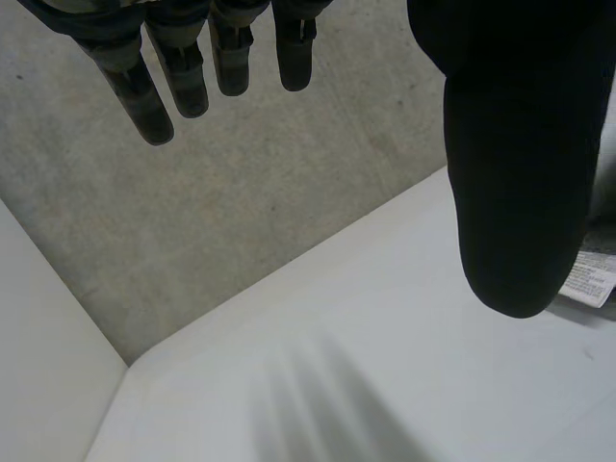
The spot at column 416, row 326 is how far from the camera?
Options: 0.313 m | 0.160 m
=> 0.313 m
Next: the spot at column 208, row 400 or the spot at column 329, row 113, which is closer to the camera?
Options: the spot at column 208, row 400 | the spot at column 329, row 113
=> the spot at column 208, row 400
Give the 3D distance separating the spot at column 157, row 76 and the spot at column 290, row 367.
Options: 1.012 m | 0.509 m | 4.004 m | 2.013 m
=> 0.509 m
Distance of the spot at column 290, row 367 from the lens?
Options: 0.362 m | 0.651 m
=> 0.362 m
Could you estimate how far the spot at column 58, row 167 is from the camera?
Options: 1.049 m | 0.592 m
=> 0.592 m
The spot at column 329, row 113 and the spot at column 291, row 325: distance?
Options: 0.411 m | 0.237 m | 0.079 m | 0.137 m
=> 0.411 m
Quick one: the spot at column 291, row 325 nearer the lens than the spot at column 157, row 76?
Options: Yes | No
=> Yes
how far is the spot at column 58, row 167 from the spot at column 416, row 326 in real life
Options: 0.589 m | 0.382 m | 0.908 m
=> 0.589 m
